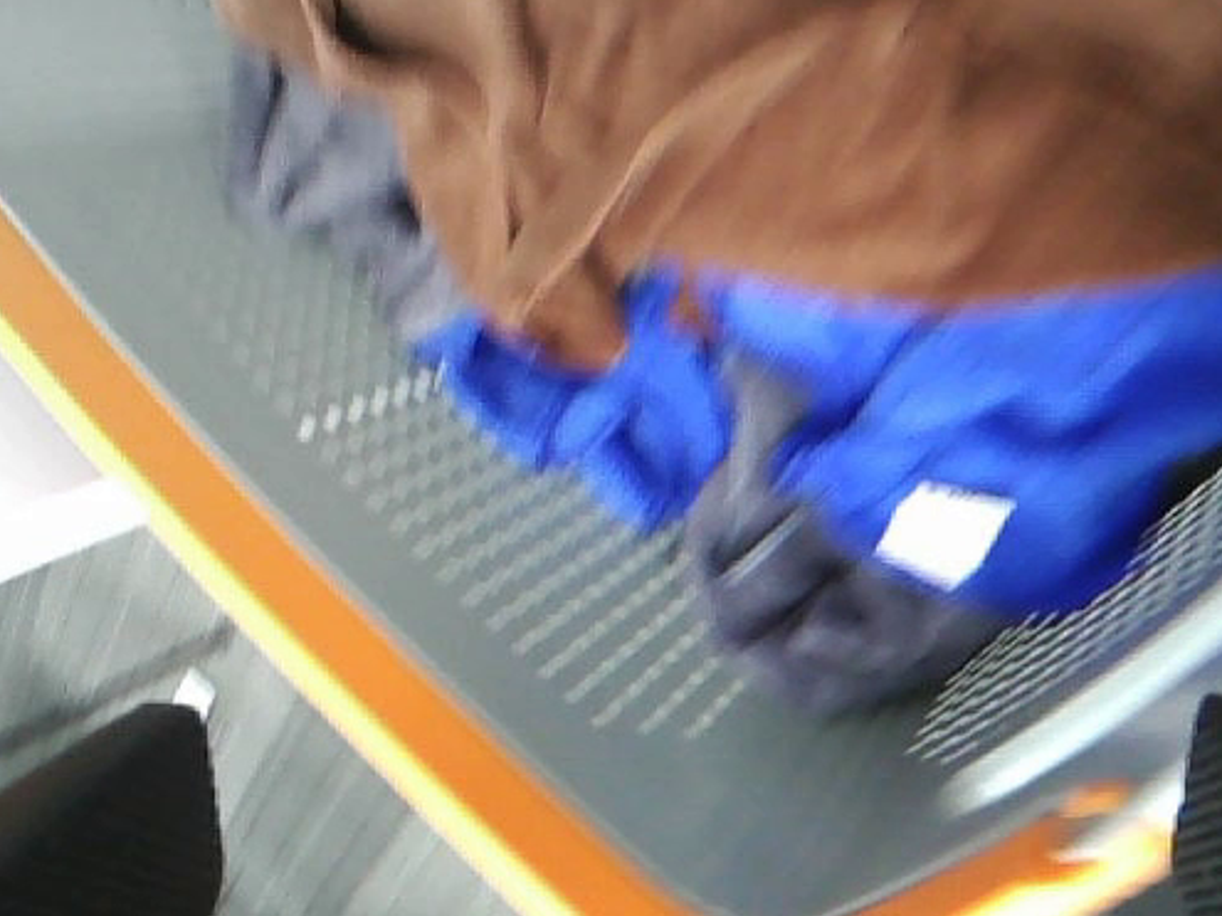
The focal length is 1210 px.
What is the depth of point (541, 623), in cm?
36.4
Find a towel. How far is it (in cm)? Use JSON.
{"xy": [902, 102], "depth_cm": 31.1}
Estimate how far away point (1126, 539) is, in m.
0.338
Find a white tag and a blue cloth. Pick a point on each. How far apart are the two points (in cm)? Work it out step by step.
White tag: pixel (944, 534), depth ≈ 34.8 cm
Blue cloth: pixel (1050, 423), depth ≈ 32.5 cm
Difference in the image plane ≈ 3.9 cm
Depth difference = 34.8 - 32.5 = 2.3 cm
Total distance = √(difference in the image plane² + depth difference²) = √(3.9² + 2.3²) = 4.5 cm
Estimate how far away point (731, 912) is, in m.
0.307
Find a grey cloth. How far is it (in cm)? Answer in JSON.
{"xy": [803, 608], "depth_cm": 39.0}
